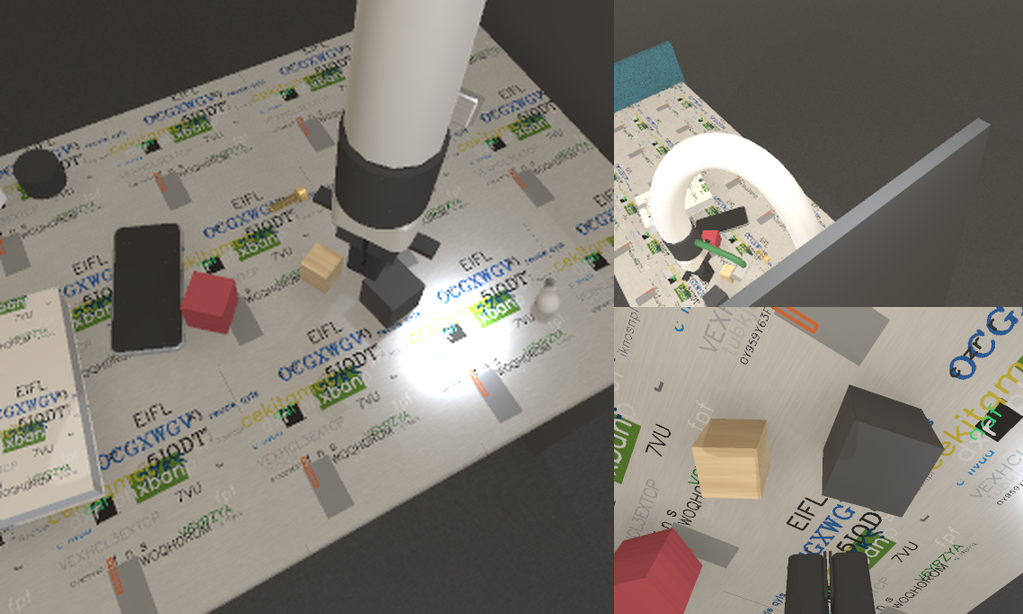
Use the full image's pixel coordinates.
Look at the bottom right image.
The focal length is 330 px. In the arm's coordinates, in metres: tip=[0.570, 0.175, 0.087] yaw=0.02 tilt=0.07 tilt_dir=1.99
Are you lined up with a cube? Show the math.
Cube: pixel (733, 458)
Going straight down, the gripper lands at: (827, 457)
Error right in the picture ≈ -0.047 m
Error up in the picture ≈ 0.021 m
Picture right, in the arm's axes = (cos(yaw), sin(yaw)) = (cos(0.02), sin(0.02)) = (1.000, 0.020)
Picture up, in the arm's axes = (-sin(yaw), cos(yaw)) = (-0.020, 1.000)
Move = error right × picture right + error up × picture up = -0.047 × (1.000, 0.020) + 0.021 × (-0.020, 1.000) = (-0.047, 0.020) m
New position = tip + move = (0.570, 0.175) + (-0.047, 0.020) = (0.523, 0.195) m
Length of the move = √((-0.047)² + 0.020²) = 0.051 m
Lined up (within 0.02 m)? 0.051 ≥ 0.02, so no
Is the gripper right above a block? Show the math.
Block: pixel (878, 452)
Going straight down, the gripper lands at: (827, 457)
Error right in the picture ≈ 0.023 m
Error up in the picture ≈ 0.030 m
Picture right, in the arm's axes = (cos(yaw), sin(yaw)) = (cos(0.02), sin(0.02)) = (1.000, 0.020)
Picture up, in the arm's axes = (-sin(yaw), cos(yaw)) = (-0.020, 1.000)
Move = error right × picture right + error up × picture up = 0.023 × (1.000, 0.020) + 0.030 × (-0.020, 1.000) = (0.022, 0.030) m
New position = tip + move = (0.570, 0.175) + (0.022, 0.030) = (0.592, 0.205) m
Length of the move = √(0.022² + 0.030²) = 0.037 m
Lined up (within 0.02 m)? 0.037 ≥ 0.02, so no
